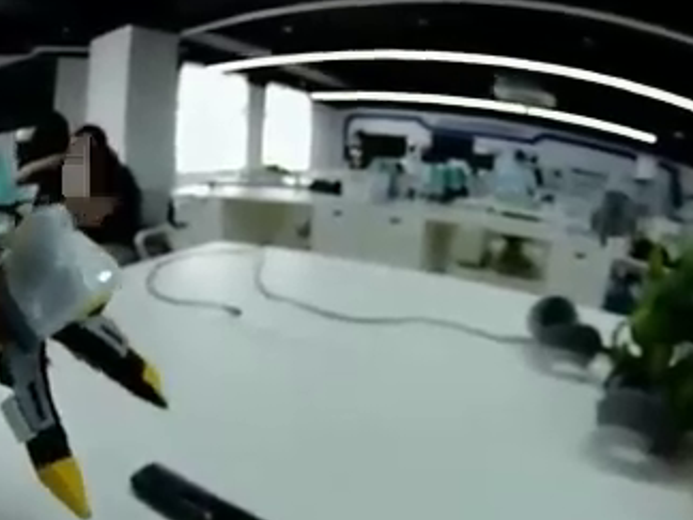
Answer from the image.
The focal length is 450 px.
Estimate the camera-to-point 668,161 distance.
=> 3.72 meters.
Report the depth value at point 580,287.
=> 2.48 meters.
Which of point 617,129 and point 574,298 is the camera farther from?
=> Point 617,129.
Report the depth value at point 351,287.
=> 0.98 meters.
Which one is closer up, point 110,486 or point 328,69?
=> Point 110,486.
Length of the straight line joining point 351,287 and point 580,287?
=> 2.06 meters.
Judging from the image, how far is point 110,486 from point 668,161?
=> 5.06 meters.
